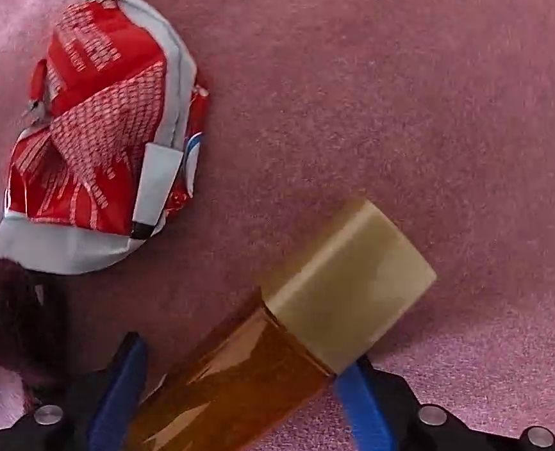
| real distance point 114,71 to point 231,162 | 4.3 centimeters |
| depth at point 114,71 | 9.4 centimeters |
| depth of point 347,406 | 9.4 centimeters |
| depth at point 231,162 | 11.3 centimeters |
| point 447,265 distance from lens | 10.5 centimeters |
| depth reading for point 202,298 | 11.3 centimeters |
